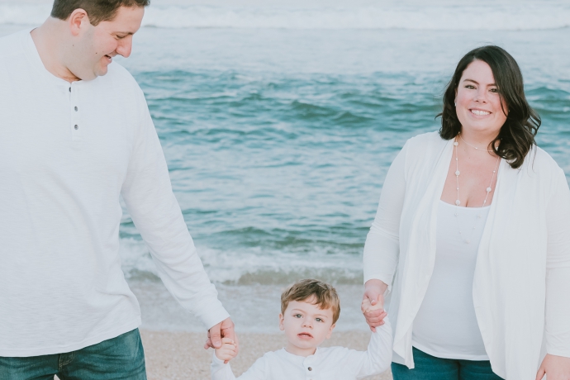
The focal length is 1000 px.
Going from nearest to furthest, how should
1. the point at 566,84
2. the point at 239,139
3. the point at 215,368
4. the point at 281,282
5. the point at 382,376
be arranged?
the point at 215,368, the point at 382,376, the point at 281,282, the point at 239,139, the point at 566,84

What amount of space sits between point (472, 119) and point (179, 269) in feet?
3.07

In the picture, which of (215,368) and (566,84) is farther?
(566,84)

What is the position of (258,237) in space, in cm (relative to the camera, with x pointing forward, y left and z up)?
(892, 24, -42)

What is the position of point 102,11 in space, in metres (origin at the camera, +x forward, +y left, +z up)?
(2.45, 0.43, 0.42)

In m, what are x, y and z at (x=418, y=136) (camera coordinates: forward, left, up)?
(2.90, -0.38, 0.15)

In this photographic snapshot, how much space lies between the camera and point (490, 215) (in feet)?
9.20

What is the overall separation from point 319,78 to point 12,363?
572 inches

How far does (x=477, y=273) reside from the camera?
279 centimetres

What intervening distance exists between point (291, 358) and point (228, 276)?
200 inches

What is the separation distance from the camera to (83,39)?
97.2 inches

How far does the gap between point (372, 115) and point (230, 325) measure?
38.5 feet

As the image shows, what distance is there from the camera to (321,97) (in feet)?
50.1

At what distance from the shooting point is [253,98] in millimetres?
15190

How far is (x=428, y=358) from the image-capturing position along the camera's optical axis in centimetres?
293

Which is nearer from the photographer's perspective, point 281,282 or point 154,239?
point 154,239

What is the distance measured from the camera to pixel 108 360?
2.63 m

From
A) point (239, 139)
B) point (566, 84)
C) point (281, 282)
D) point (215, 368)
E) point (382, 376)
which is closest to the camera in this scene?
point (215, 368)

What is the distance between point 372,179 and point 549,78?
6968mm

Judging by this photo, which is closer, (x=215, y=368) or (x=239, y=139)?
(x=215, y=368)

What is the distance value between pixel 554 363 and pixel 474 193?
56 centimetres

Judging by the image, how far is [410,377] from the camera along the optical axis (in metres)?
2.94

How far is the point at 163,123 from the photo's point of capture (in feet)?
45.2
